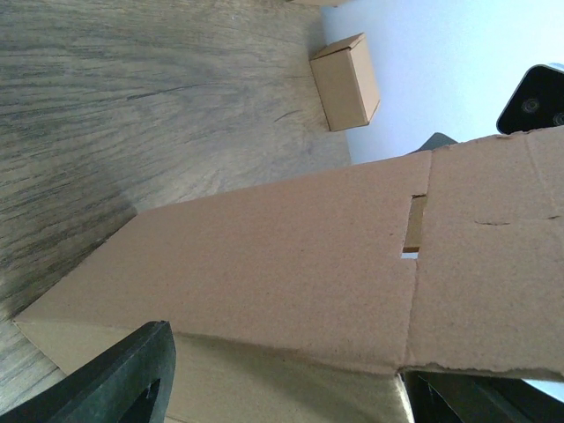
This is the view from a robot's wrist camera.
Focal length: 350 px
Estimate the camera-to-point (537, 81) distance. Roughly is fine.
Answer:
~19 cm
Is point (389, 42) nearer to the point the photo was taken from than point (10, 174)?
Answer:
no
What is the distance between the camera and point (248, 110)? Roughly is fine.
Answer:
~35 cm
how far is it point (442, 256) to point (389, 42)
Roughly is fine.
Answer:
~59 cm
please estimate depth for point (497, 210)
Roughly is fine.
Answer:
~9 cm
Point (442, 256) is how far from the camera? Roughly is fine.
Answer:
~9 cm
